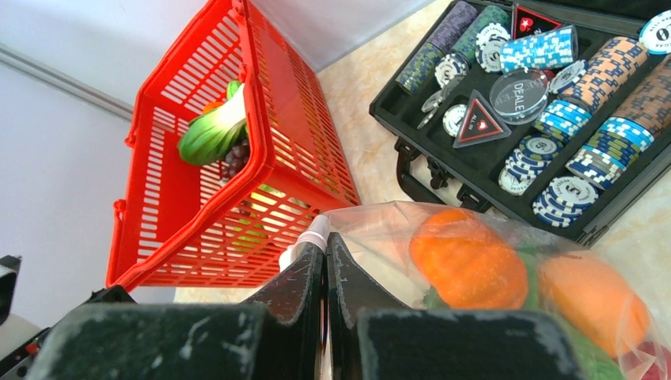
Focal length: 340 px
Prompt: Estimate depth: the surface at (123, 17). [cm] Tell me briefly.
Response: Looks like 64.6 centimetres.

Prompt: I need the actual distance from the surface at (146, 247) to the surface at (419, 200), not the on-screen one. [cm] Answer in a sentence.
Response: They're about 40.2 centimetres apart.

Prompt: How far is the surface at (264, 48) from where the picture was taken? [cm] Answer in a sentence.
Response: Its depth is about 50.0 centimetres.

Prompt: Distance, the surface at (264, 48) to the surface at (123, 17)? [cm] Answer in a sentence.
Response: The distance is about 35.6 centimetres.

